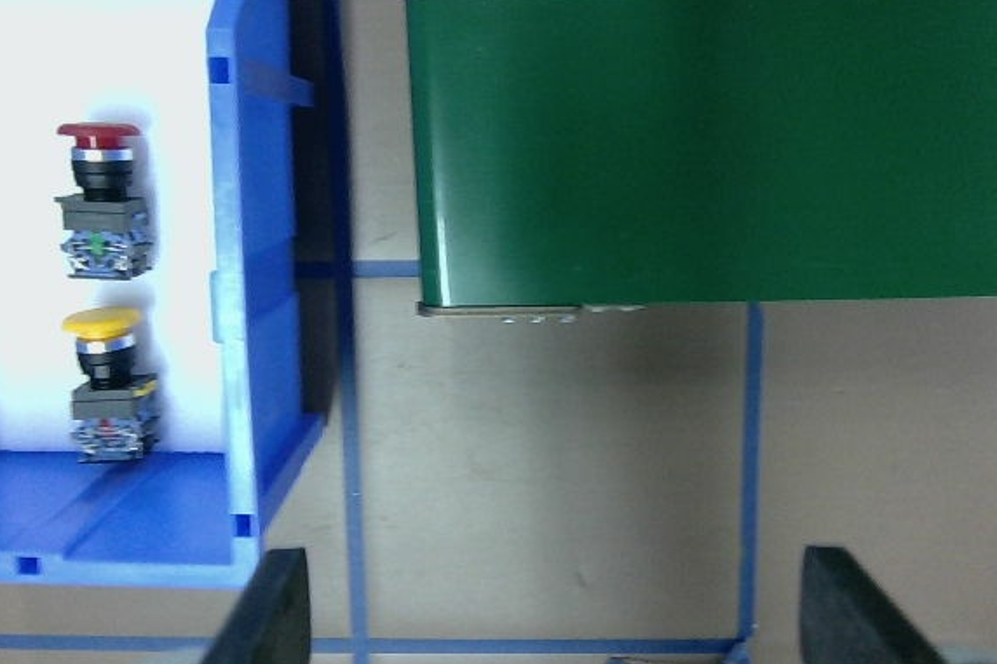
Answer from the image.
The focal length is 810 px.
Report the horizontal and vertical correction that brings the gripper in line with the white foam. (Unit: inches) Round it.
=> Left 9 inches and up 6 inches
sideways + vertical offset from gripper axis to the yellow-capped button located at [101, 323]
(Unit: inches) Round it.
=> Left 9 inches and up 0 inches
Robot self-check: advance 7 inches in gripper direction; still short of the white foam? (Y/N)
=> Y
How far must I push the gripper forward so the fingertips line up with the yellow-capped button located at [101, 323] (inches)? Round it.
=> Around 10 inches
